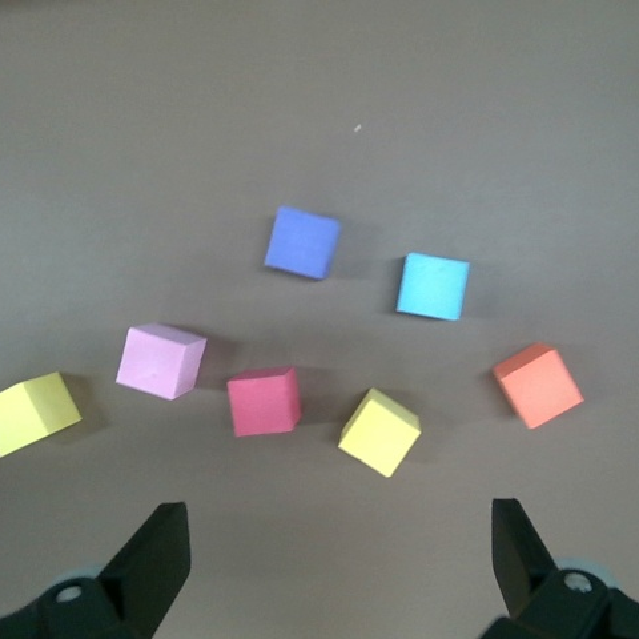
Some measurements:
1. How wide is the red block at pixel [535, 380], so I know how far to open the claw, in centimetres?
6.7 cm
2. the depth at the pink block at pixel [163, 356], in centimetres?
53.0 cm
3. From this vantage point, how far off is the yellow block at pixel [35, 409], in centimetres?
53.6 cm
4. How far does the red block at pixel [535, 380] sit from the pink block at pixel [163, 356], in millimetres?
385 mm
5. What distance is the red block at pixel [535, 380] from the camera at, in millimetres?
530 mm
